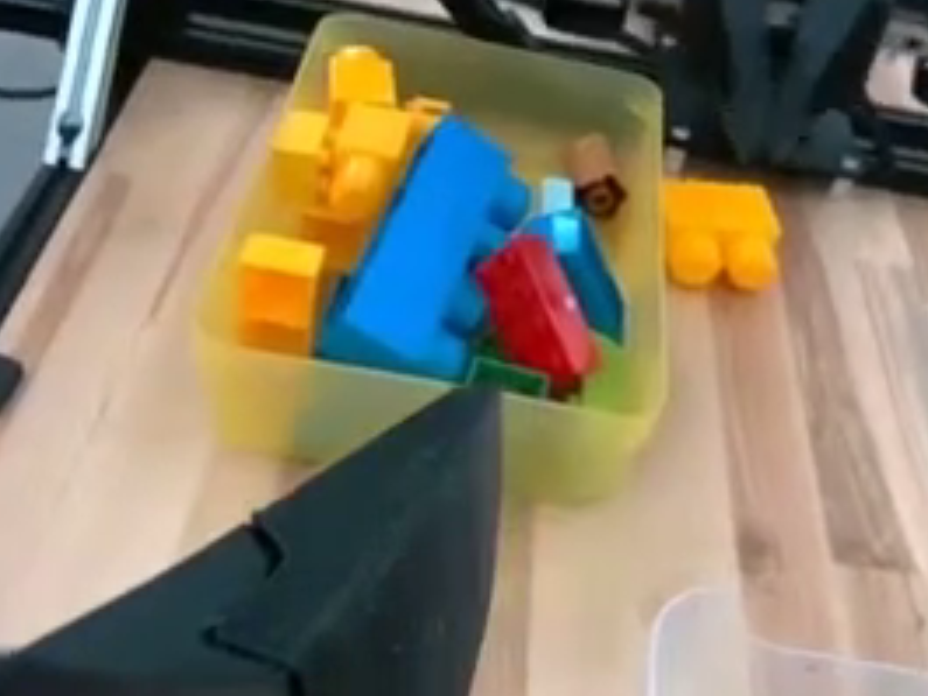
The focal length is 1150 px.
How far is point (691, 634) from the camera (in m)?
0.445
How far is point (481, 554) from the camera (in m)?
0.097
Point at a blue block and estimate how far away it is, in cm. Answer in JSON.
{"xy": [565, 229], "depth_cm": 51.7}
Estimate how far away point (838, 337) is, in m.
0.609
